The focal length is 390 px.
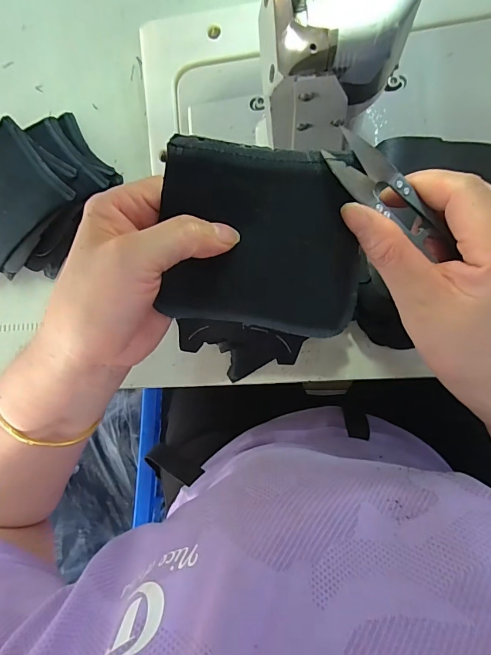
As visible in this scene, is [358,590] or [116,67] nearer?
[358,590]

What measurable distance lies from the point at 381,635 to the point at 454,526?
0.192ft

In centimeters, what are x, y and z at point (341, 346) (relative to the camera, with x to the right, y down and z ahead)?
(8.4, 1.7, 33.7)

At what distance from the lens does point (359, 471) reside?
226 mm

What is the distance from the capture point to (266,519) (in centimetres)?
18.7

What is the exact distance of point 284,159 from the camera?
0.181m

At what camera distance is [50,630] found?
172 millimetres

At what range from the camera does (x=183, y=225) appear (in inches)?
6.93

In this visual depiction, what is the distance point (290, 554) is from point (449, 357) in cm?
12.3

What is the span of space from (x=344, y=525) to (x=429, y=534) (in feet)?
0.127

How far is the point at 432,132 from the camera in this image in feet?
1.059

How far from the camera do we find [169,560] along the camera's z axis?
185mm

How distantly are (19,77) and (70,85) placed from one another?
0.059 m

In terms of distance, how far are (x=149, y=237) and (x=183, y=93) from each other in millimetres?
259

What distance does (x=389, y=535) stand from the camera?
187 millimetres

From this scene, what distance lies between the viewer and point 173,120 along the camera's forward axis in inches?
14.24

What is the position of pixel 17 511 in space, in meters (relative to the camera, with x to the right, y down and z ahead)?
(-0.160, 0.129, 0.271)

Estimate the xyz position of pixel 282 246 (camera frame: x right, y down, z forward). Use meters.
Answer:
(0.020, -0.043, 0.206)

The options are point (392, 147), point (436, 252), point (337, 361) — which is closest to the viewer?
point (436, 252)

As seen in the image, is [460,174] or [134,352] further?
[134,352]

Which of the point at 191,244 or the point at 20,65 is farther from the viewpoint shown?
the point at 20,65

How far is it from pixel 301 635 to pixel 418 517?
7.7 cm

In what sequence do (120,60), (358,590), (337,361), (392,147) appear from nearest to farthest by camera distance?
(358,590) → (392,147) → (337,361) → (120,60)
